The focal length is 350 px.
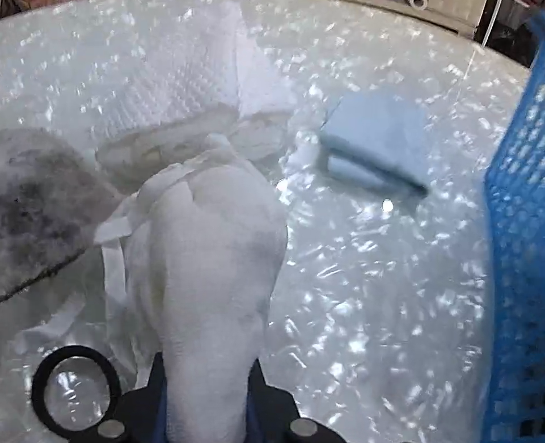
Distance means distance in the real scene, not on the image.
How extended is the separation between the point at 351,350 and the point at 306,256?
0.165 feet

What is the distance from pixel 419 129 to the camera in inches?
8.99

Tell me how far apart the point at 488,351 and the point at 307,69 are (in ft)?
0.74

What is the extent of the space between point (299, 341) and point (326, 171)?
0.324ft

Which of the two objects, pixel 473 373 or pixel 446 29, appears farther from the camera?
pixel 446 29

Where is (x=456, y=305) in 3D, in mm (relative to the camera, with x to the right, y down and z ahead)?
(99, 39, 161)

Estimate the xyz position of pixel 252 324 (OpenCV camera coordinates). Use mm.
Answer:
(-5, 29, 95)

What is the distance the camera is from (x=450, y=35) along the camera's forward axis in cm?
34.3

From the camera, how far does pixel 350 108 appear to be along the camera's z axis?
228 mm

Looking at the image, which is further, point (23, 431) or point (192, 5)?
point (192, 5)

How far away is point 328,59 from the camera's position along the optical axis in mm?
267

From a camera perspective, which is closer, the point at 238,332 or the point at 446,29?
the point at 238,332

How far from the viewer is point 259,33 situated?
287 mm

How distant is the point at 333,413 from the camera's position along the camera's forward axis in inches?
5.10

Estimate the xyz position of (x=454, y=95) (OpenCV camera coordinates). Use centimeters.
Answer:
(16.4, -11.4, 26.4)

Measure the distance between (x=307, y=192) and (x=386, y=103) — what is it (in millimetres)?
111

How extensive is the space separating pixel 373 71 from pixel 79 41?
28.5 centimetres

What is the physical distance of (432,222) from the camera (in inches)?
7.35

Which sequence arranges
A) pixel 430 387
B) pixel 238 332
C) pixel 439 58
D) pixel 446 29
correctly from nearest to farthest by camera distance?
pixel 238 332
pixel 430 387
pixel 439 58
pixel 446 29

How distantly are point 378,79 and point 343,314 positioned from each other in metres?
0.20

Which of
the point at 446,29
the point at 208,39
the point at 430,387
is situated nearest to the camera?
the point at 430,387

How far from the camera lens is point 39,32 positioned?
314mm

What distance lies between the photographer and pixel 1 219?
10.9cm
